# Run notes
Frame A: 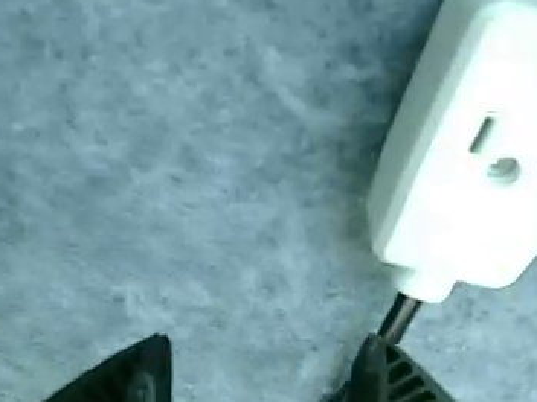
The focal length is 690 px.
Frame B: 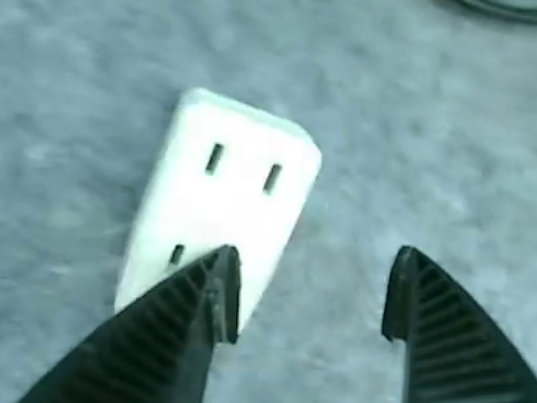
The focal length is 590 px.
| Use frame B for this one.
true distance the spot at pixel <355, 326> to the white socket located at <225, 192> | 0.051 m |
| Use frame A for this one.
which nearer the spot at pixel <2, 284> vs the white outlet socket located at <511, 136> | The white outlet socket located at <511, 136> |
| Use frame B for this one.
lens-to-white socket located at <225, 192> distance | 0.121 m |
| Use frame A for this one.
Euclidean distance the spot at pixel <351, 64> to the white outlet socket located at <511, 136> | 0.029 m |
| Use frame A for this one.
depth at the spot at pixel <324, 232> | 0.140 m |
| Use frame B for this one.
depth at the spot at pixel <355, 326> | 0.147 m |
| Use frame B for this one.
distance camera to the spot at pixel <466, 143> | 0.136 m |
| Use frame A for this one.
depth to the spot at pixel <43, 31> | 0.116 m |
